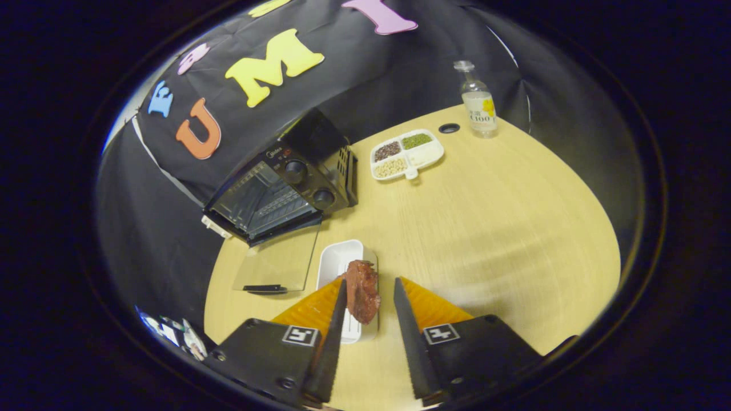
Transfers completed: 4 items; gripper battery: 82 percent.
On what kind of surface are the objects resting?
The objects are resting on a light wood-toned table.

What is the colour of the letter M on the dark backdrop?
Yellow

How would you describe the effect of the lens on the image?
The image shows strong fisheye distortion, with dark areas around its edges.

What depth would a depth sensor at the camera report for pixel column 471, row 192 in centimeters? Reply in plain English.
Close to 26.2 cm.

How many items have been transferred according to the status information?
According to the status information, 4 items have been transferred.

